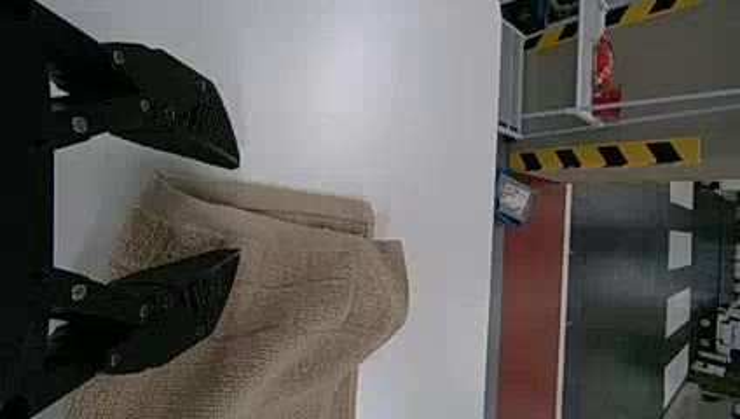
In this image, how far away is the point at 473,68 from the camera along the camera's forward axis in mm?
374

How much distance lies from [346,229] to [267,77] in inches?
4.41

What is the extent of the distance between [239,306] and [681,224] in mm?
7278

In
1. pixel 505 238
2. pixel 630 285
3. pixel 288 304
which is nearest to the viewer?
pixel 288 304

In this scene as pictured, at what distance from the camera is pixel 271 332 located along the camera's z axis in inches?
8.87

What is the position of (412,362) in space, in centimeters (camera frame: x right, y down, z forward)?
(3.7, 13.2, 32.3)

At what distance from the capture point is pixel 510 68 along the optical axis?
75.30 inches

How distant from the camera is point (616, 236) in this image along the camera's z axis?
11.374 ft

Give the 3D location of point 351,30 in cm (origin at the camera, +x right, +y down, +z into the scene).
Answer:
(-1.3, -12.9, 27.4)

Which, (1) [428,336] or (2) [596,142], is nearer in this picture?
(1) [428,336]

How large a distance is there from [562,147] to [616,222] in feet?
7.068

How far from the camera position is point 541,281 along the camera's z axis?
2.424 meters

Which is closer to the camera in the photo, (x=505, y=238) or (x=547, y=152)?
(x=547, y=152)

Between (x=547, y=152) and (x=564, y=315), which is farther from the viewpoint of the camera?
(x=564, y=315)

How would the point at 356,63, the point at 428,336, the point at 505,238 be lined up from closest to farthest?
the point at 356,63, the point at 428,336, the point at 505,238

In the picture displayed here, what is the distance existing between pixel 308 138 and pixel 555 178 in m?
2.424

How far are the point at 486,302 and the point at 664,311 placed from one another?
19.843ft

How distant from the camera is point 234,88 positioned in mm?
219

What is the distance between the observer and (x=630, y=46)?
64.61 inches

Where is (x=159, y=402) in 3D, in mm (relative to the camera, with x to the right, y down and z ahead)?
(-110, 102, 196)

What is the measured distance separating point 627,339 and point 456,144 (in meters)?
4.482

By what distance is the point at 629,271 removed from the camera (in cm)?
378.5

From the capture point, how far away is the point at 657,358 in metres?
4.672
